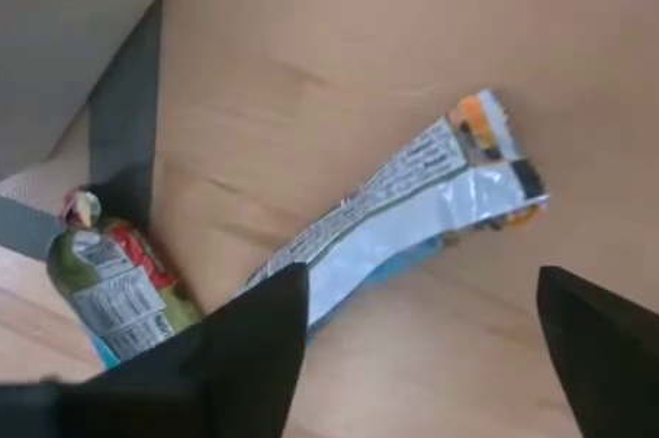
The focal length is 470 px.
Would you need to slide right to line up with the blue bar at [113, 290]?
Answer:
Nope
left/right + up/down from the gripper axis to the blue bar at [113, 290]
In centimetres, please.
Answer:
10.5 centimetres left, 3.1 centimetres down
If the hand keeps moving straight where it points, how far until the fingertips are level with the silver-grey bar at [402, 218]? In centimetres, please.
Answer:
2.3 centimetres
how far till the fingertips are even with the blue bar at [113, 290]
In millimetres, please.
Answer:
44 millimetres
